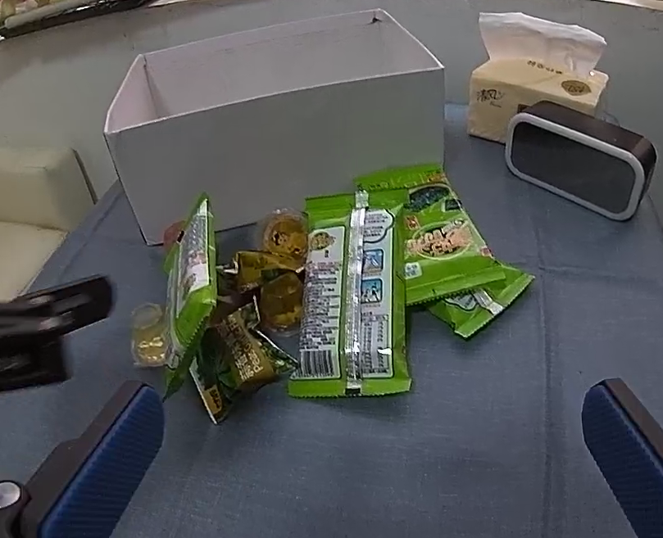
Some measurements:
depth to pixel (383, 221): 0.347 meters
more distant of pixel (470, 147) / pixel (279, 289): Pixel (470, 147)
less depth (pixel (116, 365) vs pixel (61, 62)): Pixel (116, 365)
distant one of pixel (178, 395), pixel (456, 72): Pixel (456, 72)
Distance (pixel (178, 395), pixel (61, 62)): 0.770 meters
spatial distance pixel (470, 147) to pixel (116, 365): 0.398 meters
